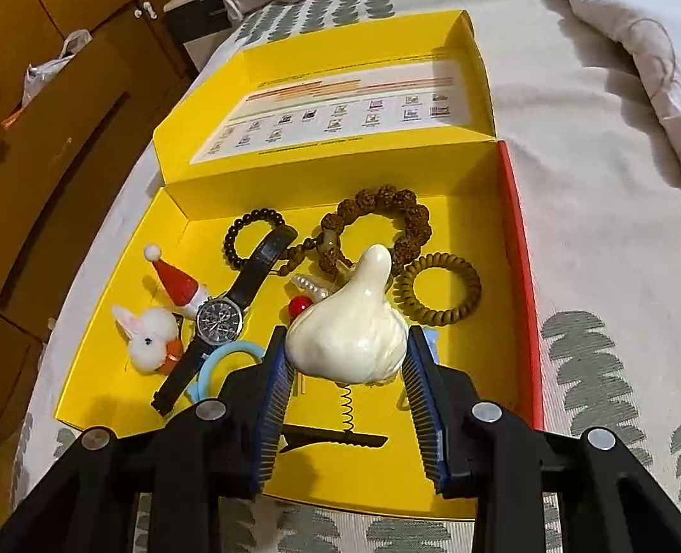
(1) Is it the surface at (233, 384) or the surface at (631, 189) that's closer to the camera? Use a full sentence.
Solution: Looking at the surface at (233, 384) and the surface at (631, 189), the camera sits closer to the surface at (233, 384).
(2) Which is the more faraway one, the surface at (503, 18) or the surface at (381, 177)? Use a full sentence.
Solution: Between the surface at (503, 18) and the surface at (381, 177), the greater distance from the camera belongs to the surface at (503, 18).
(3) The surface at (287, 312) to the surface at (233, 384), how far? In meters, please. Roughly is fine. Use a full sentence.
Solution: The direct distance between the surface at (287, 312) and the surface at (233, 384) works out to 0.21 meters.
